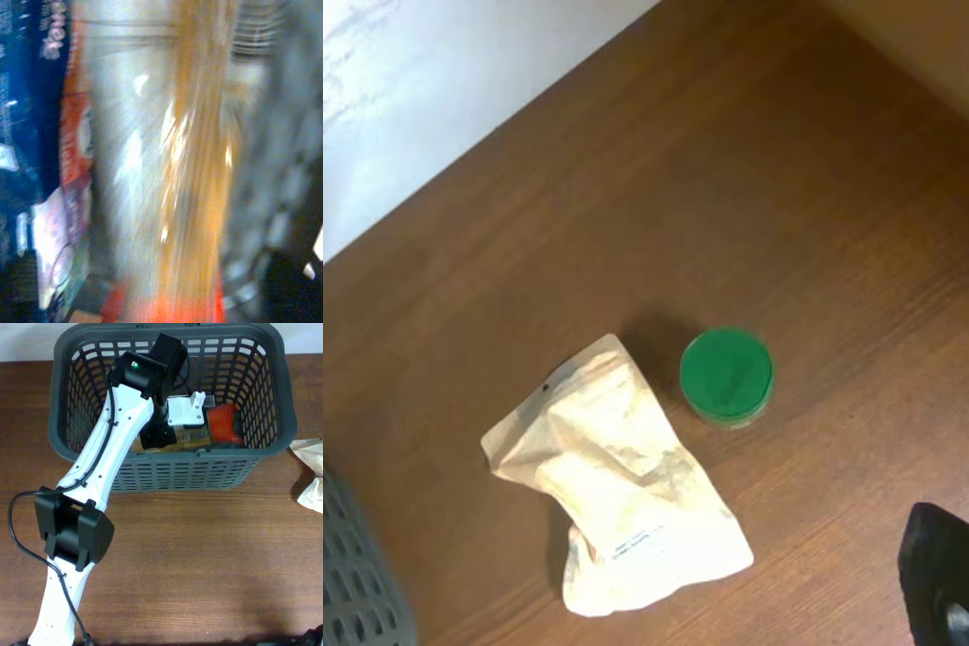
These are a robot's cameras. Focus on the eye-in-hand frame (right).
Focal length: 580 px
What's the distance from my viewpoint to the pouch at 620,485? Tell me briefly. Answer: Estimated at 449 mm.
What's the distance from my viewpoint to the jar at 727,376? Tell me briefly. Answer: Estimated at 414 mm.
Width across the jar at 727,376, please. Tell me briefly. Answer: 67 mm or so.
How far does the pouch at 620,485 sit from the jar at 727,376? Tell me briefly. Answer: Estimated: 121 mm.
